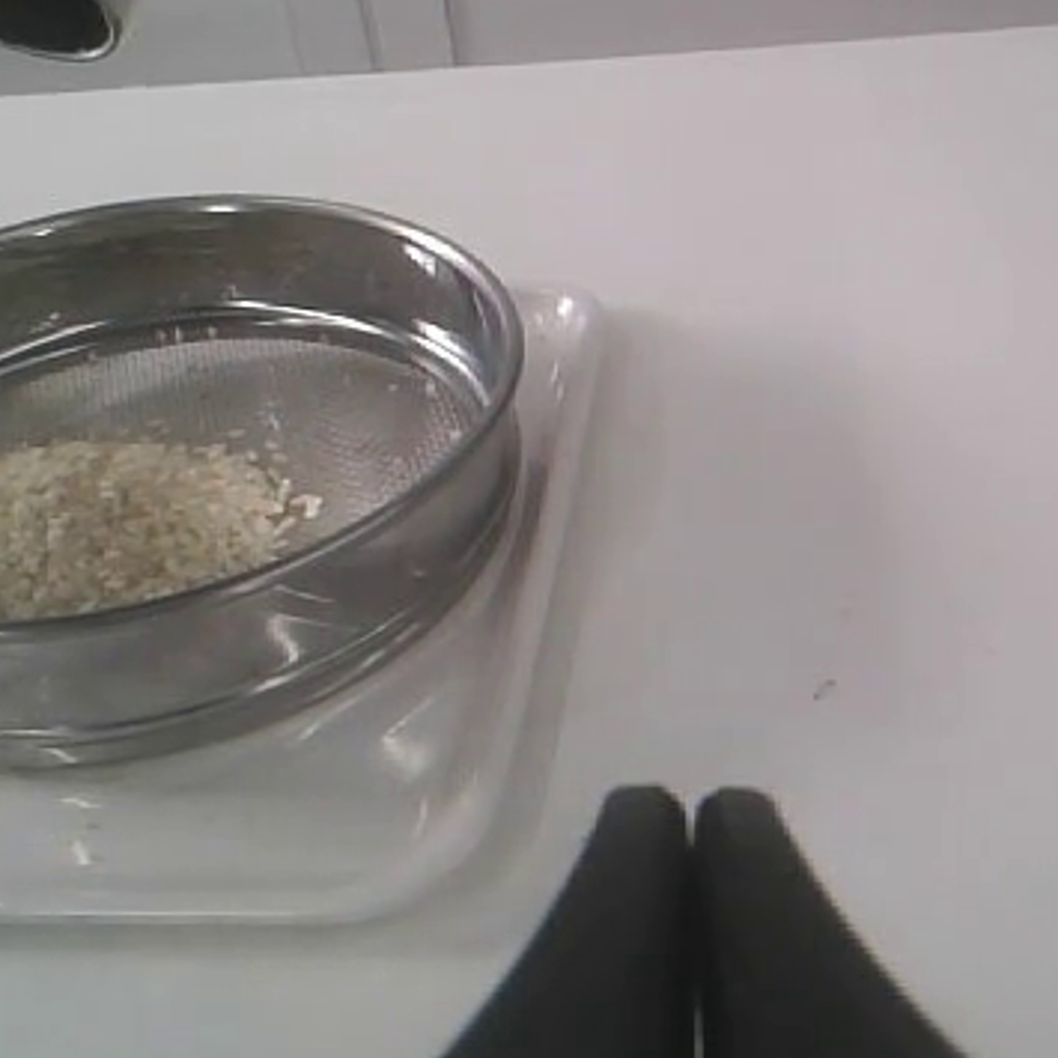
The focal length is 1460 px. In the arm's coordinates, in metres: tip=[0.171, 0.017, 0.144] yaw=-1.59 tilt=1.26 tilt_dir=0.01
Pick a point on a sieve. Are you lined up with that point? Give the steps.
Sieve: pixel (329, 341)
Where the gripper would land if lowered vertically: below the image
Error right in the image: about -0.117 m
Error up in the image: about 0.331 m
Image right, in the arm's axes = (cos(yaw), sin(yaw)) = (cos(-1.59), sin(-1.59)) = (-0.019, -1.000)
Image up, in the arm's axes = (-sin(yaw), cos(yaw)) = (1.000, -0.019)
Move = error right * image right + error up * image up = -0.117 * (-0.019, -1.000) + 0.331 * (1.000, -0.019) = (0.333, 0.111) m
Target = tip + move = (0.171, 0.017) + (0.333, 0.111) = (0.504, 0.128) m
Length of the move = sqrt(0.333^2 + 0.111^2) = 0.351 m
Lined up (within 0.02 m)? 0.351 >= 0.02, so no
